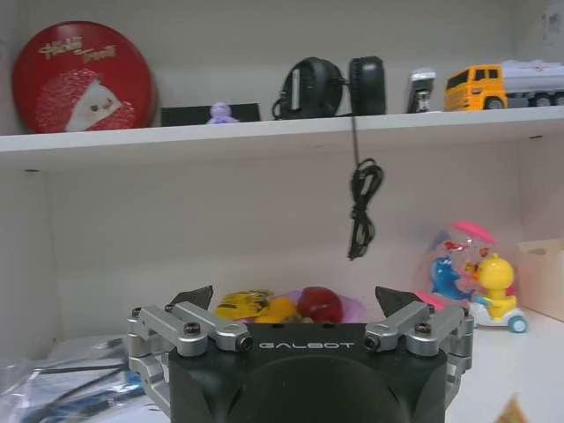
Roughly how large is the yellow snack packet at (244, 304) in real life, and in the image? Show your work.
Actual size ~ 8.5 cm
Edge pixels: (216, 308), (268, 301)
Apparent size = sqrt((268 - 216)**2 + (308 - 301)**2) = 52 px
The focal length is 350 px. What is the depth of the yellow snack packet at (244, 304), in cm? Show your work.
Distance = focal length * actual size / apparent size = 350 * 8.5 / 52 = 57.2 cm
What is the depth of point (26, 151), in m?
0.398
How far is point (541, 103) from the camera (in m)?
0.538
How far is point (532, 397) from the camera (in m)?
0.379
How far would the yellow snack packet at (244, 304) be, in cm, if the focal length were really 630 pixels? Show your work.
Distance = focal length * actual size / apparent size = 630 * 8.5 / 52 = 103.0 cm
